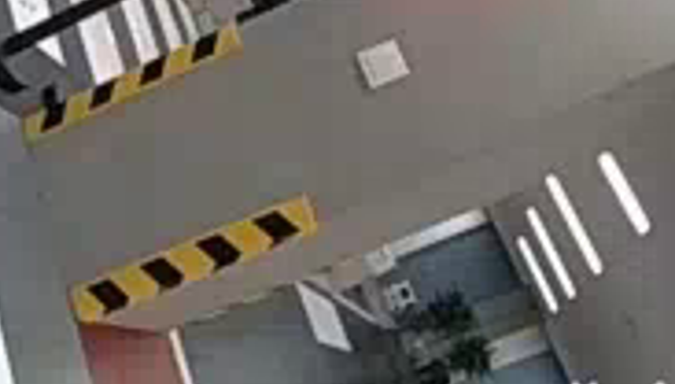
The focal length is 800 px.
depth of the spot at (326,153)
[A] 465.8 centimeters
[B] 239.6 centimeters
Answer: B
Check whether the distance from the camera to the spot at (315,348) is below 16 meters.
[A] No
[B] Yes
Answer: B
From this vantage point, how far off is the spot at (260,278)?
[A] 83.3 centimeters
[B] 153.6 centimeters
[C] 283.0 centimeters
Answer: C
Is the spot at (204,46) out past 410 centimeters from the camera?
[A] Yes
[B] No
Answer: B
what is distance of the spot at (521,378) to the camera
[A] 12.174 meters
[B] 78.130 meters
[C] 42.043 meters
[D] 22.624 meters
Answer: A
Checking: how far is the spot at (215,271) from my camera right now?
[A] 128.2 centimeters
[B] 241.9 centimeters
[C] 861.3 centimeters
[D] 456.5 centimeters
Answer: B
